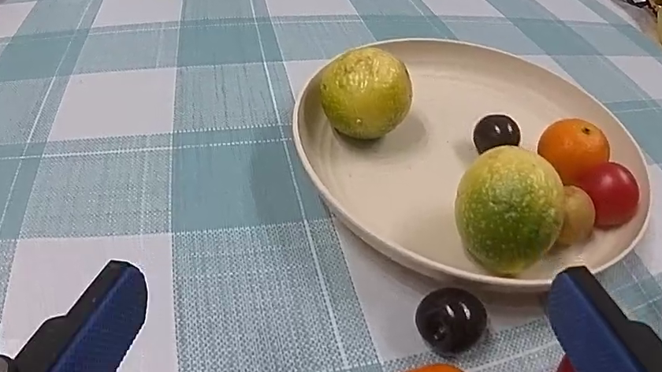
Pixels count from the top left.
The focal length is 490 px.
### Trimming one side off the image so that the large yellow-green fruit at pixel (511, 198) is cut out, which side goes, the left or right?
Right.

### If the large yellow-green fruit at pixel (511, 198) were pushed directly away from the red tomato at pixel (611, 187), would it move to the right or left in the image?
Left.

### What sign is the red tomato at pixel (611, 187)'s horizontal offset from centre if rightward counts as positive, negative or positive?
Positive.

